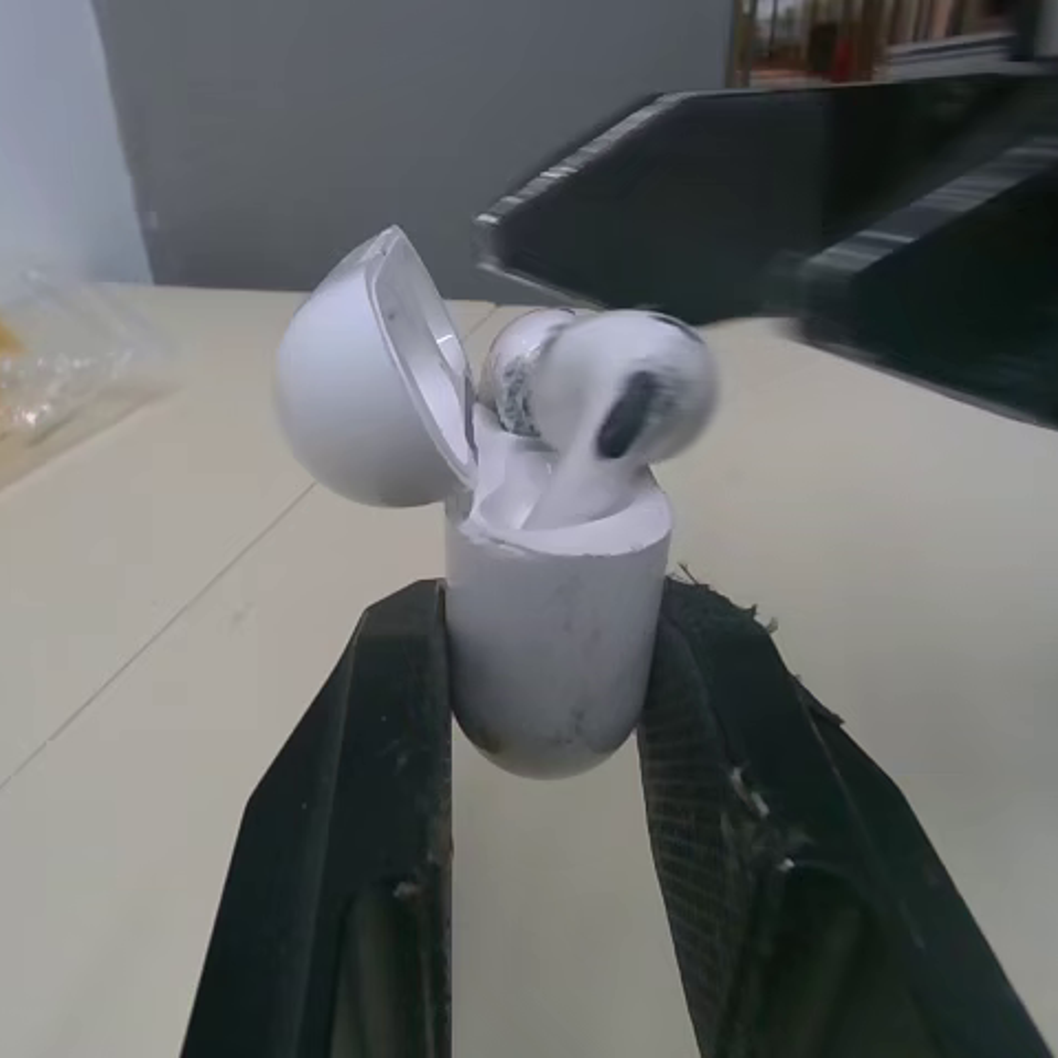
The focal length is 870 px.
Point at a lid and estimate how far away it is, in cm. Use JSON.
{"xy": [373, 391], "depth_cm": 7.0}
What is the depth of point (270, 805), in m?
0.065
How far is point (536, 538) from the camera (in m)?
0.072
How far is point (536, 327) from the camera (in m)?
0.080
